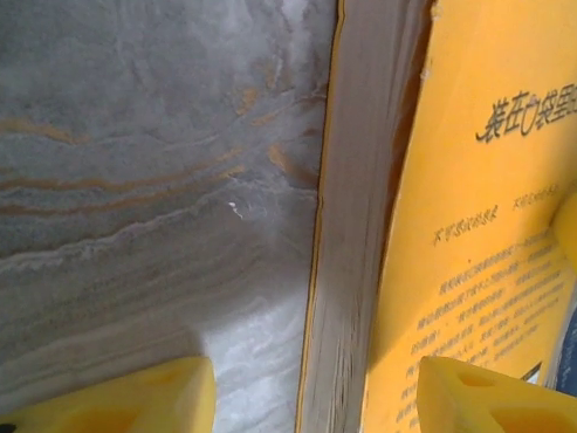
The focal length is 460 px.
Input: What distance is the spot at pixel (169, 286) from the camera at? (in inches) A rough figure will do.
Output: 3 inches
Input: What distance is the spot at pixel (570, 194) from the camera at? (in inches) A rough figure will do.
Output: 6 inches
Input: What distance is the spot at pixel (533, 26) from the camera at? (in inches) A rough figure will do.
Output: 4 inches
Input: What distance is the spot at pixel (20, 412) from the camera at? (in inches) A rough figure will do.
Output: 3 inches
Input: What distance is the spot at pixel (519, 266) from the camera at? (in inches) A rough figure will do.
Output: 6 inches
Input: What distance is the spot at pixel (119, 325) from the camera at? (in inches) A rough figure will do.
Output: 3 inches
